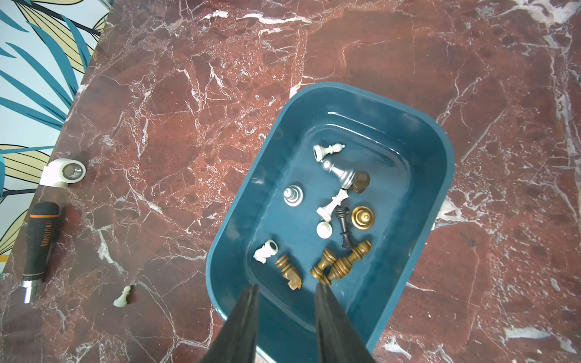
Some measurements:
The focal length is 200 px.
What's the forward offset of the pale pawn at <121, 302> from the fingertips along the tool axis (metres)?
About 0.124 m
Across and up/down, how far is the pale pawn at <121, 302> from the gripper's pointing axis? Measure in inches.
Left 9.3 in; down 7.6 in
